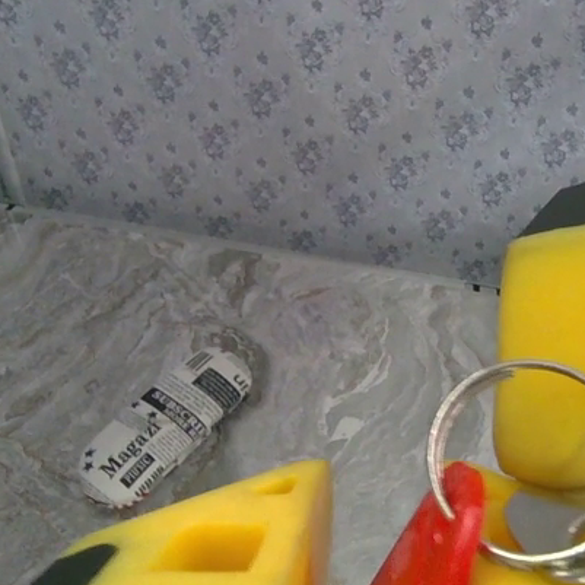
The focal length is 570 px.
Operator: Relative to the small rolled printed packet at x=169, y=422, does the red key at x=417, y=563 belong to the foreground or the background of the shot?
Robot: the foreground
Operator: Which side of the small rolled printed packet at x=169, y=422 is the red key at x=417, y=563 not on, left or right?
Robot: left
Operator: Would a gripper starting at the right edge of the image have more or less risk of hitting the small rolled printed packet at x=169, y=422 than one at the left edge?
Robot: less
